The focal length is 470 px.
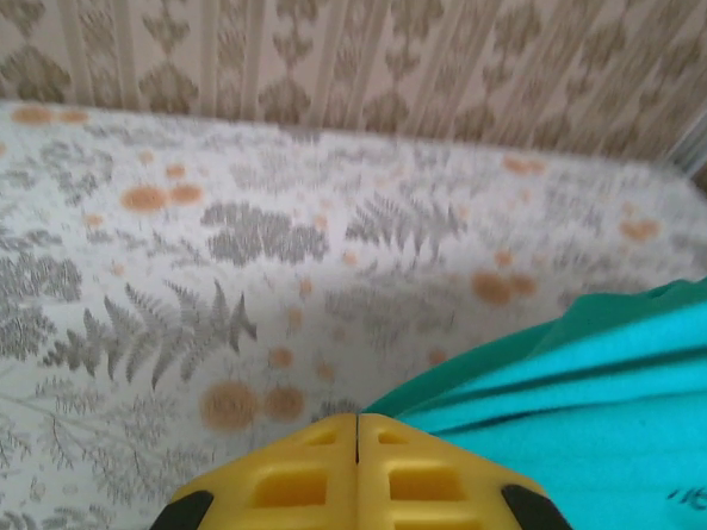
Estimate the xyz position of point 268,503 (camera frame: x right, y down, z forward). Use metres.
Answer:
(-0.013, 0.037, 0.072)

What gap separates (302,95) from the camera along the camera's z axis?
600mm

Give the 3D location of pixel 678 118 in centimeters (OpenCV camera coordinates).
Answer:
(53.9, -24.3, 76.9)

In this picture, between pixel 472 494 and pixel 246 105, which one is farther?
pixel 246 105

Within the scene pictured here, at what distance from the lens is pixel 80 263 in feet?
1.281

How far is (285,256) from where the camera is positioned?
0.453m

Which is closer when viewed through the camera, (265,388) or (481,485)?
(481,485)

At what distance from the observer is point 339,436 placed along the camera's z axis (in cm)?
8.1

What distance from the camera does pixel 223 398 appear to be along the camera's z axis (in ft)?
1.124

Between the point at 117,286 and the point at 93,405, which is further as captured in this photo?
the point at 117,286

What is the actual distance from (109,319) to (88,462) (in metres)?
0.112

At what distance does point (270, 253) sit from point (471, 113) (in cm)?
39.7

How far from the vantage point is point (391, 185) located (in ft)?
1.879

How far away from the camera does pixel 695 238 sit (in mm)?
661

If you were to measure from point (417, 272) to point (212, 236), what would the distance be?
208 millimetres

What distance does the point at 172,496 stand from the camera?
0.958 feet

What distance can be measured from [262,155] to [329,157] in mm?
84

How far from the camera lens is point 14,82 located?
51.6 cm

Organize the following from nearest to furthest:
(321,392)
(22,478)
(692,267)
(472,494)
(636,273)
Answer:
(472,494), (22,478), (321,392), (636,273), (692,267)

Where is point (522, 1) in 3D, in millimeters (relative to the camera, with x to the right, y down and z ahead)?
(208, -323, 568)

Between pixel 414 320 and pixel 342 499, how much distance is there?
379mm

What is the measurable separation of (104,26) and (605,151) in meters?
0.760

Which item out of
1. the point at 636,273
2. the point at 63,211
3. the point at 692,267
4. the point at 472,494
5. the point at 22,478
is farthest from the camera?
the point at 692,267
